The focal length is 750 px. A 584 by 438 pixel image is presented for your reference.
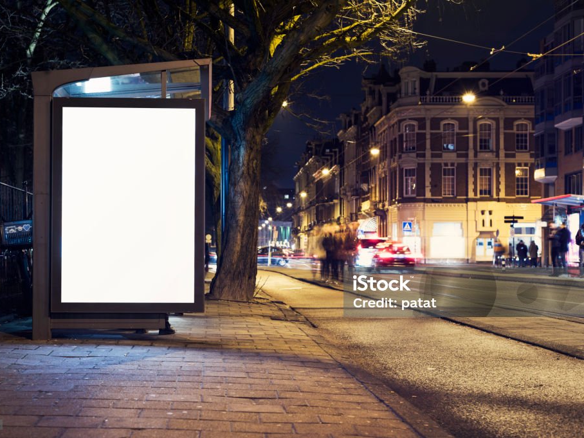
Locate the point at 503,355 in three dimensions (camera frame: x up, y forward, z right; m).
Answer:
(-1.64, 9.11, 2.55)

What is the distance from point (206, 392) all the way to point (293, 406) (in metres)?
0.76

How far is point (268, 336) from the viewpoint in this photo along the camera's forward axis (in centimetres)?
1025

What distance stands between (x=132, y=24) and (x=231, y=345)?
35.2 ft

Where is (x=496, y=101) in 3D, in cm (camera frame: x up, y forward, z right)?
(959, 6195, 1673)

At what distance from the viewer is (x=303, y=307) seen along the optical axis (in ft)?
54.6

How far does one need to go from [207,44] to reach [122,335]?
538 inches

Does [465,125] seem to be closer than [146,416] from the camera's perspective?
No

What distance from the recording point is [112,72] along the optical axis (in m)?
8.40

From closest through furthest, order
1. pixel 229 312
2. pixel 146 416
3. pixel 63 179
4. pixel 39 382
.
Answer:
pixel 146 416
pixel 39 382
pixel 63 179
pixel 229 312

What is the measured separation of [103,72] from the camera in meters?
8.45

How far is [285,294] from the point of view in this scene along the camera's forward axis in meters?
21.0

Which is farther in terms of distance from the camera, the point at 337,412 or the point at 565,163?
the point at 565,163

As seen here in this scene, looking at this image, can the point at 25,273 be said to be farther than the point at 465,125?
No

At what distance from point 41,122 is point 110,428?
487 cm

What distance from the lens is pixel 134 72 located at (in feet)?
27.8

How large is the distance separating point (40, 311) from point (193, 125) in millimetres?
2761

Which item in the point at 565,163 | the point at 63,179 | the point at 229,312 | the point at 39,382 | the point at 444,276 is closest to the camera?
the point at 39,382

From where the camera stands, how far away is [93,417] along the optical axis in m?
4.93

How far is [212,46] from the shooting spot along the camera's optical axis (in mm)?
21574

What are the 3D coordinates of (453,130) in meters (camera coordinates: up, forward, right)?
(7.30, 62.58, 13.35)

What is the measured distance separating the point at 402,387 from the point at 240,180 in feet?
28.9

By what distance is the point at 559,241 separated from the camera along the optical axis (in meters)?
28.6
